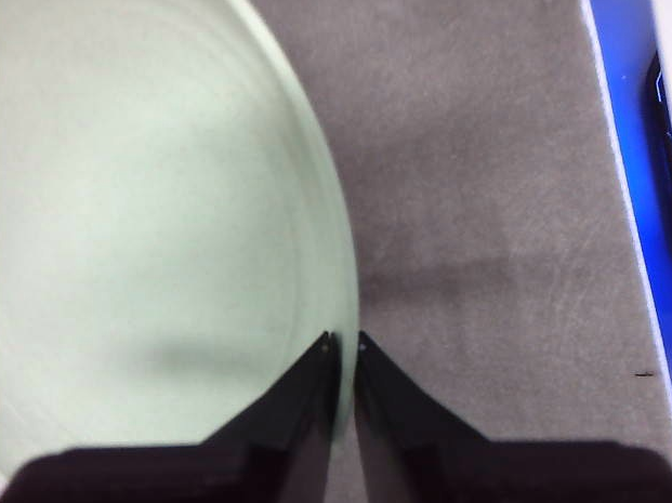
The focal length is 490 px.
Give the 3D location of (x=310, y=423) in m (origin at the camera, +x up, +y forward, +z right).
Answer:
(-0.031, 0.089, -0.005)

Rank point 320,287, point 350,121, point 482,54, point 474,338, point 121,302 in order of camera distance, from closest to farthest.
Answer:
point 320,287, point 121,302, point 482,54, point 474,338, point 350,121

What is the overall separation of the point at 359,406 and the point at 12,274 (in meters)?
0.14

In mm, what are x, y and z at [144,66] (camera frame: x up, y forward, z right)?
(54, 144, -56)

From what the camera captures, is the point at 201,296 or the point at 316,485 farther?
the point at 201,296

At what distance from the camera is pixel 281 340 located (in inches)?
5.84

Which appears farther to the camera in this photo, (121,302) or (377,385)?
(121,302)

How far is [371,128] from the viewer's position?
33.1 centimetres

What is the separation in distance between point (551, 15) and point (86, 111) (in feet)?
0.79

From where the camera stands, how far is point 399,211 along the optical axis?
12.88 inches

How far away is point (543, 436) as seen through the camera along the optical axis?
0.963 feet

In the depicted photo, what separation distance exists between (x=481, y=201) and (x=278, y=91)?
18.9 centimetres

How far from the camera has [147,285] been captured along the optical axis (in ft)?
0.53

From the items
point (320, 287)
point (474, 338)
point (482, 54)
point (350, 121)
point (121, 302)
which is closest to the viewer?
point (320, 287)

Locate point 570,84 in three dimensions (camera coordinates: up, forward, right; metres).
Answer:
(0.090, 0.264, 0.127)

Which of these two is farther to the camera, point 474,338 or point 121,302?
point 474,338

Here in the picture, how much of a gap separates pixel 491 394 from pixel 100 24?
0.920ft

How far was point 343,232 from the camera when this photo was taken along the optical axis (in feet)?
0.47

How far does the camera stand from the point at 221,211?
0.490ft

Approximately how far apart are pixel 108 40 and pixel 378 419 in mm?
129

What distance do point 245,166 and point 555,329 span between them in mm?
218

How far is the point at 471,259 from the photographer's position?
0.999 feet

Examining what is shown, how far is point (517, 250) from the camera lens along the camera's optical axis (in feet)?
0.95
